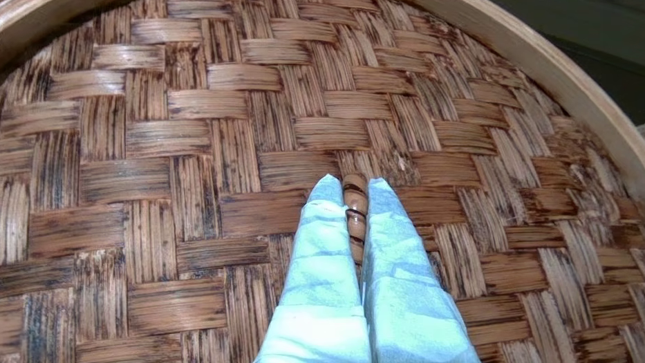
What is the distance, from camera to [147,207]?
13.4 centimetres

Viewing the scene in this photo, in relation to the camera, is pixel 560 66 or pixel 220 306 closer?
pixel 220 306

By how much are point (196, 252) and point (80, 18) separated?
0.330 feet

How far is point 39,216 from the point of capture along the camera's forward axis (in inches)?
4.97

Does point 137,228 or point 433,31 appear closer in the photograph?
point 137,228

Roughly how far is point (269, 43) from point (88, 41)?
0.065 m

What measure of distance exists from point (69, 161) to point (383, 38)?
0.414ft

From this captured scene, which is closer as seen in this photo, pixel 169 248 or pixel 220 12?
pixel 169 248

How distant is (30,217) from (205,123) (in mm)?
60

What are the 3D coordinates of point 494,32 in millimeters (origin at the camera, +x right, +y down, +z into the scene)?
(72, -62, 192)

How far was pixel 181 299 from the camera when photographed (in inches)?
4.80

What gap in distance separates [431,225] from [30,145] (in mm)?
129

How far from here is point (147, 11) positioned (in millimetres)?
172

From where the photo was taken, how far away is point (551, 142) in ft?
0.583

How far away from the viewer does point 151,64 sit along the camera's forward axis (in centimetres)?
16.0

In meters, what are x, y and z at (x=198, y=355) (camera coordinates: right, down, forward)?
(-0.033, 0.046, 0.115)

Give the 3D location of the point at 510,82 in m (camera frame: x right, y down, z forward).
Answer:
(0.078, -0.041, 0.190)

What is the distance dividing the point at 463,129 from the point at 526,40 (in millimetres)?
50

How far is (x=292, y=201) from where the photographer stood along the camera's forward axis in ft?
0.470

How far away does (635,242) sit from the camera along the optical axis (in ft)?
0.533

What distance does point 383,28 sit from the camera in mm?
191
